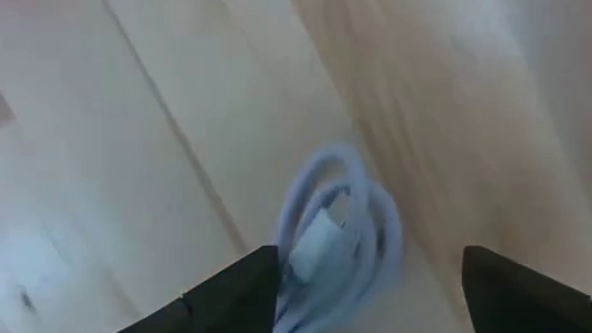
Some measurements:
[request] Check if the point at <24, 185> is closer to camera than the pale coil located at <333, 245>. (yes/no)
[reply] No
